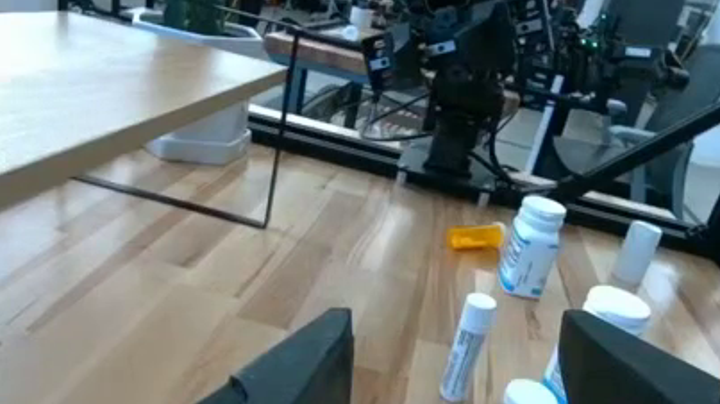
Which way must the camera pan, left or right, for the white blue-labelled bottle near (531, 247) to arrive at the middle of the frame? Right.
Which way does the white blue-labelled bottle near (531, 247) travel if it's shoved outward, away from the photo's middle, left or right? Right.
